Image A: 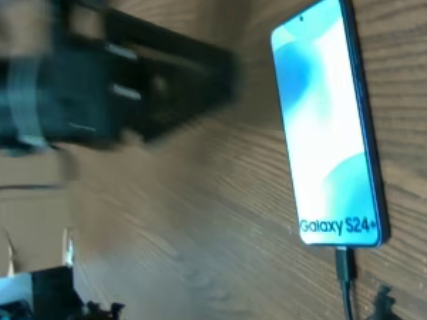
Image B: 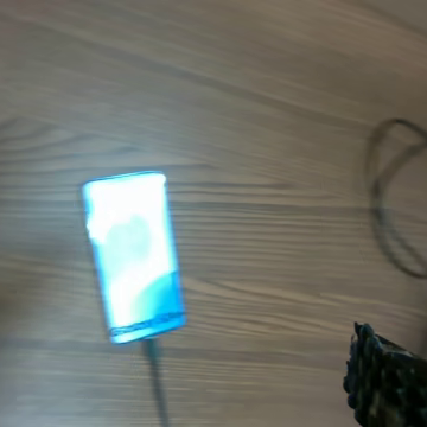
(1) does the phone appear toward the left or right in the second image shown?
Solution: left
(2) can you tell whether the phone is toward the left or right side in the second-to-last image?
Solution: right
